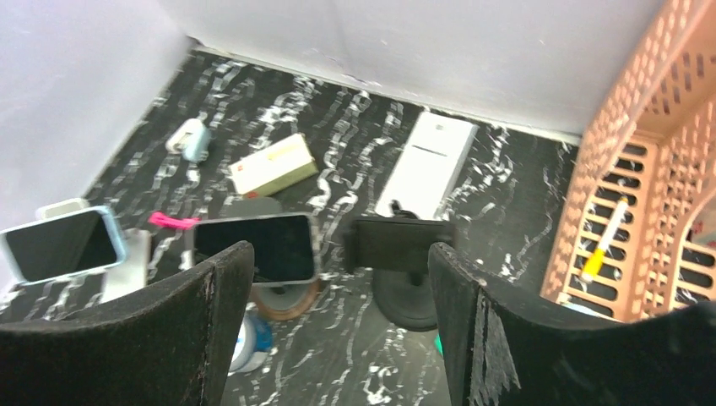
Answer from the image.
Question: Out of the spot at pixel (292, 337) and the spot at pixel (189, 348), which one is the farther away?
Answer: the spot at pixel (292, 337)

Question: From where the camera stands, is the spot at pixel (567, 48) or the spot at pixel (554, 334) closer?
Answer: the spot at pixel (554, 334)

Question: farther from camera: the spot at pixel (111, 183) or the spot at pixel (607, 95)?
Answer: the spot at pixel (111, 183)

